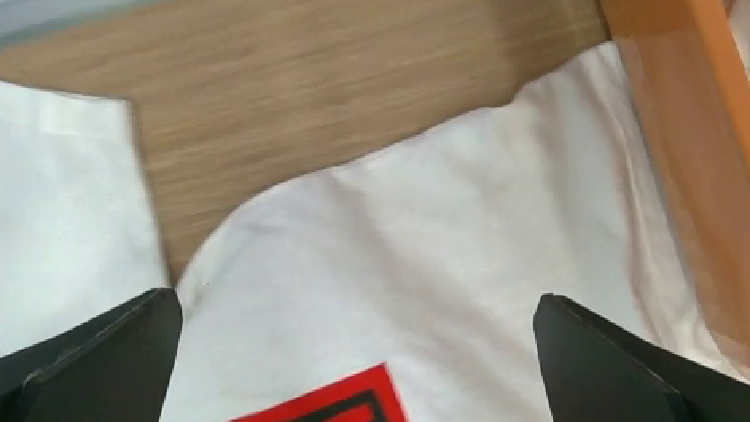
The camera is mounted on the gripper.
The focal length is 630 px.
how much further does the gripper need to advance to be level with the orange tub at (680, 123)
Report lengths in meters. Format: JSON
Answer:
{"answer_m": 0.132}
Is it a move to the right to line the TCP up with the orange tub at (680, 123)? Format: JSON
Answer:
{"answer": true}
